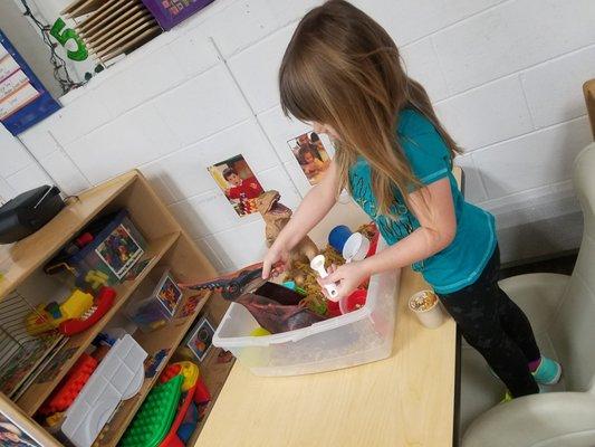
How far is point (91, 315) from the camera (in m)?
1.496
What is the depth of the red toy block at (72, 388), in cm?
141.6
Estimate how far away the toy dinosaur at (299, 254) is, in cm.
120.6
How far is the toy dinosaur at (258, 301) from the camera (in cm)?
93.9
